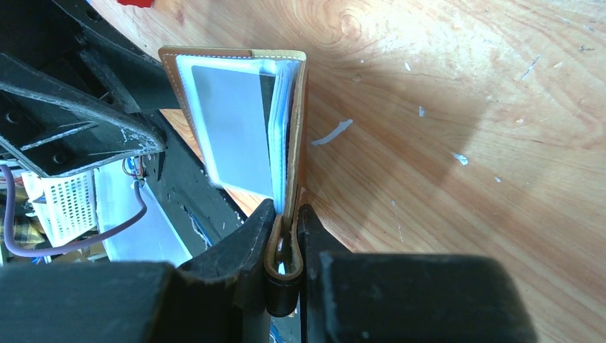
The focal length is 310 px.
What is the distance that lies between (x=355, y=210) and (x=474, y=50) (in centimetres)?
9.7

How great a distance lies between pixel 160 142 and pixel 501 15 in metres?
0.16

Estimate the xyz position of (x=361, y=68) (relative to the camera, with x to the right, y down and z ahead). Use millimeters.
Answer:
(29, -52, 155)

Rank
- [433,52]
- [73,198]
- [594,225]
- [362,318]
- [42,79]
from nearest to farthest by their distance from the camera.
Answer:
[362,318] < [594,225] < [433,52] < [42,79] < [73,198]

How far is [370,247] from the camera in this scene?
0.563 ft

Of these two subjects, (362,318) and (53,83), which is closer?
(362,318)

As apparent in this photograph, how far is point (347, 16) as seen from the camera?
0.509 ft

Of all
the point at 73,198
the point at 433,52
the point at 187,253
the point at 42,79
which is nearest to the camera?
the point at 433,52

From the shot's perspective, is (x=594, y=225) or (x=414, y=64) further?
(x=414, y=64)

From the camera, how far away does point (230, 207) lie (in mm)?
280

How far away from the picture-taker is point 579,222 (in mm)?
105

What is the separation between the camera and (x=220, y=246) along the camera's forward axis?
8.9 centimetres

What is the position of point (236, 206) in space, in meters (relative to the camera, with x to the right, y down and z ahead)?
(-0.059, 0.031, 0.274)

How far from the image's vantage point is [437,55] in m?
0.13

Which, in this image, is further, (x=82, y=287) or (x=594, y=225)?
(x=594, y=225)

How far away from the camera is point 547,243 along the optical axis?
11.2 centimetres

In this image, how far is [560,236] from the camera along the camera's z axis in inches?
4.29

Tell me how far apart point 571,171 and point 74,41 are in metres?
0.26

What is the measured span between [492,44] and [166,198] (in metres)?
0.37

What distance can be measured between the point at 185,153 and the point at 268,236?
249 mm

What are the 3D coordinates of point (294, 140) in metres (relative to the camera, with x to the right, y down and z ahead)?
(-0.004, -0.013, 0.129)

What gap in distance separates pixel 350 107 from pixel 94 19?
0.16 m

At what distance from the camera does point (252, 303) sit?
79mm
